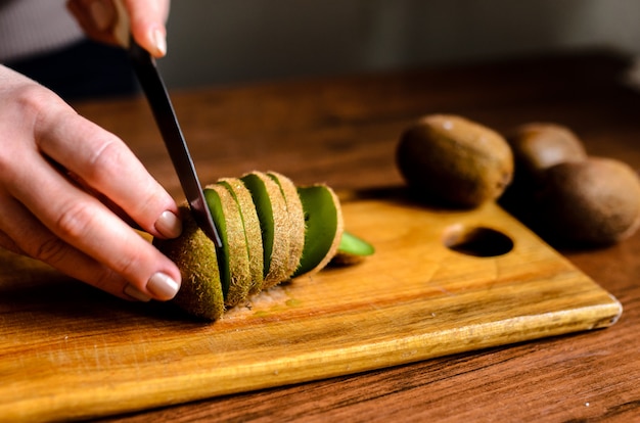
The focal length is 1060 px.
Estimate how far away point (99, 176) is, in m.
0.396
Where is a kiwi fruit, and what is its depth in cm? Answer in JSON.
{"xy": [256, 241], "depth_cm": 42.0}
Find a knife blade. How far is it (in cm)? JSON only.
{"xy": [172, 137], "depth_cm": 40.9}
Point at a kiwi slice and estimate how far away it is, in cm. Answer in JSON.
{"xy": [230, 243], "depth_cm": 41.3}
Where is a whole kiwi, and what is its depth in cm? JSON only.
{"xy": [454, 160], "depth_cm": 51.4}
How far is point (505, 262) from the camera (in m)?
0.481
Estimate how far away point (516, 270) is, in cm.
47.5
